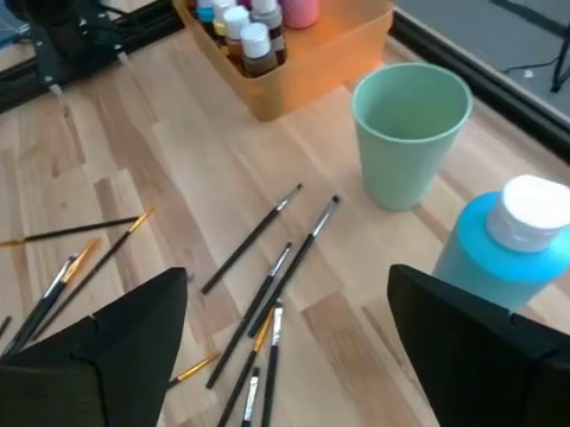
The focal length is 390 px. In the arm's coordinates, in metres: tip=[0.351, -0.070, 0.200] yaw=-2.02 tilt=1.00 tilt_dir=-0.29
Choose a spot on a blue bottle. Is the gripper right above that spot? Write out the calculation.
Blue bottle: pixel (507, 253)
Spot straight below the gripper: (339, 403)
Gap right in the picture ~ 0.088 m
Gap up in the picture ~ 0.038 m
Picture right, in the arm's axes = (cos(yaw), sin(yaw)) = (cos(-2.02), sin(-2.02)) = (-0.434, -0.901)
Picture up, in the arm's axes = (-sin(yaw), cos(yaw)) = (0.901, -0.434)
Move = gap right * picture right + gap up * picture up = 0.088 * (-0.434, -0.901) + 0.038 * (0.901, -0.434) = (-0.004, -0.096) m
Goal = tip + move = (0.351, -0.070) + (-0.004, -0.096) = (0.347, -0.166) m
Length of the move = sqrt((-0.004)**2 + (-0.096)**2) = 0.096 m
Lined up (within 0.02 m)? 0.096 >= 0.02, so no
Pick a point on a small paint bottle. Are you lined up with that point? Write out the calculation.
Small paint bottle: pixel (259, 58)
Spot straight below the gripper: (339, 403)
Gap right in the picture ~ -0.037 m
Gap up in the picture ~ 0.296 m
Picture right, in the arm's axes = (cos(yaw), sin(yaw)) = (cos(-2.02), sin(-2.02)) = (-0.434, -0.901)
Picture up, in the arm's axes = (-sin(yaw), cos(yaw)) = (0.901, -0.434)
Move = gap right * picture right + gap up * picture up = -0.037 * (-0.434, -0.901) + 0.296 * (0.901, -0.434) = (0.283, -0.095) m
Goal = tip + move = (0.351, -0.070) + (0.283, -0.095) = (0.634, -0.165) m
Length of the move = sqrt(0.283**2 + (-0.095)**2) = 0.299 m
Lined up (within 0.02 m)? 0.299 >= 0.02, so no
